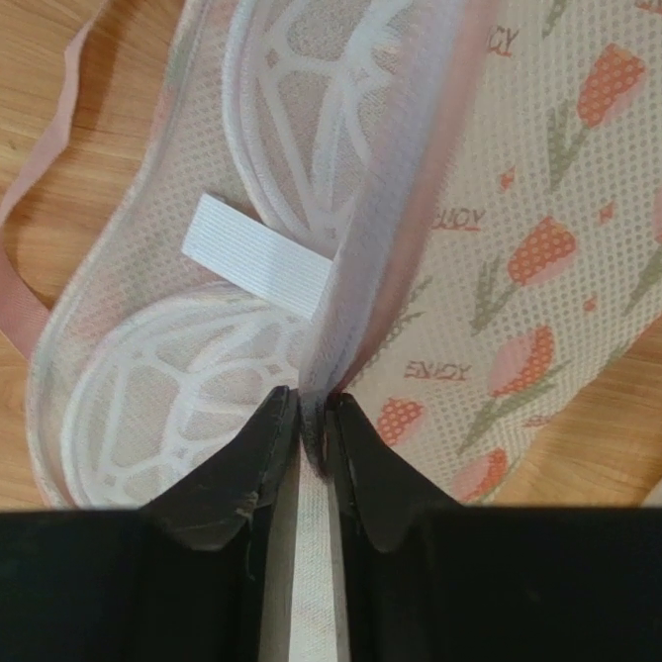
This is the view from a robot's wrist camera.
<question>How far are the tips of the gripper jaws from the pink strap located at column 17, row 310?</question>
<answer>0.175m</answer>
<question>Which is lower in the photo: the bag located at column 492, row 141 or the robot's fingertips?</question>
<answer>the robot's fingertips</answer>
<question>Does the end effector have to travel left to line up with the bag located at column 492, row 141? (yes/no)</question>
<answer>no</answer>
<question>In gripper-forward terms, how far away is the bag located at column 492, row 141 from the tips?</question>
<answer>0.092m</answer>
